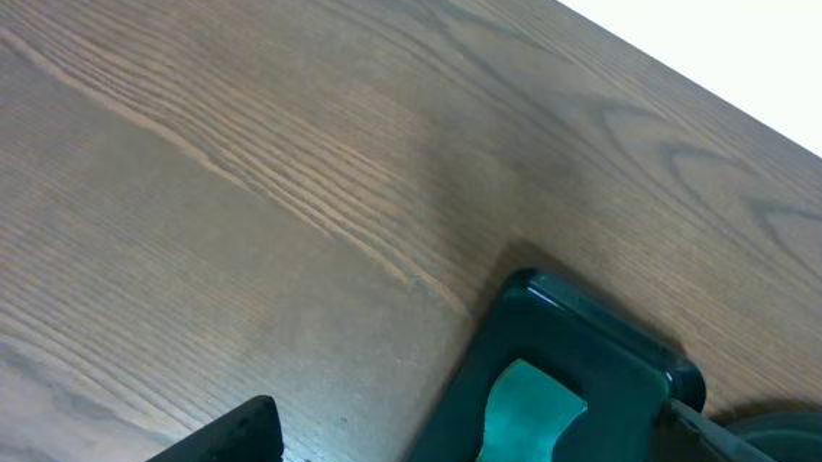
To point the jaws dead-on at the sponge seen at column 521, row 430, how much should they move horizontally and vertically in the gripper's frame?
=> 4.2 centimetres right, 20.1 centimetres down.
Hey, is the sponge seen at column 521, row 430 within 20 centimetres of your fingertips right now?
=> No.
